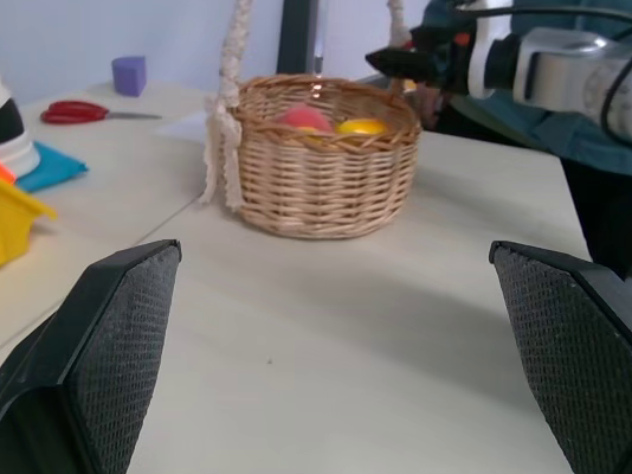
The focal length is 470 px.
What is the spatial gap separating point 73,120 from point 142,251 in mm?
642

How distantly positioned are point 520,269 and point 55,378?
81 millimetres

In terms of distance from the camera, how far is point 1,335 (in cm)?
29.5

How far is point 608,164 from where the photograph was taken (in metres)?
0.741

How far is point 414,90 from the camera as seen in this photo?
1.639 ft

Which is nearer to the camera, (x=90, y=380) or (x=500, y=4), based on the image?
(x=90, y=380)

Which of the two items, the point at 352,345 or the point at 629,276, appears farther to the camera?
the point at 629,276

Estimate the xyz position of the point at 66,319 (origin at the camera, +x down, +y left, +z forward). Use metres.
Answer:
(0.012, 0.035, 0.065)

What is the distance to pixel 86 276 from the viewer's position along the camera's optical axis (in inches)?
2.90

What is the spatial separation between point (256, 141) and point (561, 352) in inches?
13.02

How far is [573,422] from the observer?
0.076 m

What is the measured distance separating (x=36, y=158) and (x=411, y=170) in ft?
1.300

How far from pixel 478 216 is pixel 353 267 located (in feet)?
0.587

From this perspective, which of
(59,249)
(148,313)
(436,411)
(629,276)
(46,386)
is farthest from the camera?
(629,276)

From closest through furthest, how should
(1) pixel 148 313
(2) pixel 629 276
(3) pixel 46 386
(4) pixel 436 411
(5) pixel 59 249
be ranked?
(3) pixel 46 386
(1) pixel 148 313
(4) pixel 436 411
(5) pixel 59 249
(2) pixel 629 276

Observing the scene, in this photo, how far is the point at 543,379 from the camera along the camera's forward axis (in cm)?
8.5

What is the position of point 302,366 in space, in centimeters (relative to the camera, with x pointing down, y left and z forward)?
(8.1, 0.9, 29.3)

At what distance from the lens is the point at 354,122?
1.487ft

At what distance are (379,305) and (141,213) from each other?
23.8 centimetres

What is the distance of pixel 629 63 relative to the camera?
0.332 m

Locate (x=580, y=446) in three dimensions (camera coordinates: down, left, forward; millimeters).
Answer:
(32, -41, 74)

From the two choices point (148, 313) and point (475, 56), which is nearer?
point (148, 313)

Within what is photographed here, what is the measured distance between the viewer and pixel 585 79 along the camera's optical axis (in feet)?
1.175
